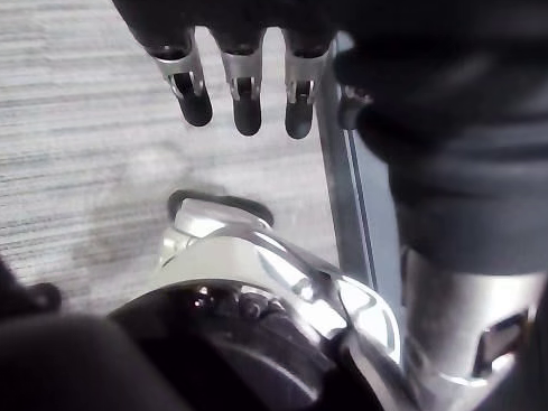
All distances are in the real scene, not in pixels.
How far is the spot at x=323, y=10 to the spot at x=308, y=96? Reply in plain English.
Just about 93 mm.
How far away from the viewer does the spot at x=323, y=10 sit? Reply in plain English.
Maybe 71 mm.
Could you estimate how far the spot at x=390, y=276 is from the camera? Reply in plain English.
The camera is 553 mm from the spot at x=390, y=276.
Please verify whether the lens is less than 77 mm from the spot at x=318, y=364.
no
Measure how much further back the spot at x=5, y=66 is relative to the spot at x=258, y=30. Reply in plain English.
Looks like 459 mm.
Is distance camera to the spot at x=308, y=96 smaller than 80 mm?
no
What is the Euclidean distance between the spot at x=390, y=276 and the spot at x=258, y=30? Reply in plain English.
roughly 516 mm
